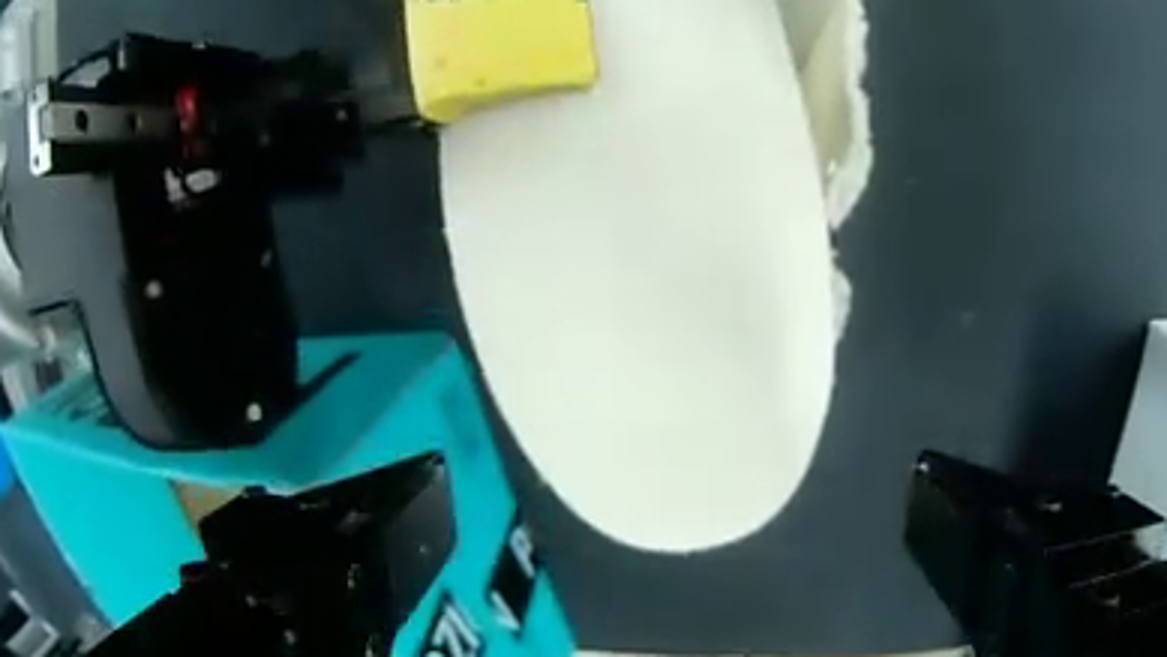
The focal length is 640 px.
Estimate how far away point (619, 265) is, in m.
0.137
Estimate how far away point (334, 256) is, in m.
0.341
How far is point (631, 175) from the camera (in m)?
0.134
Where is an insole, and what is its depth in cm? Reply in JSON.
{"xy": [631, 79], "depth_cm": 13.2}
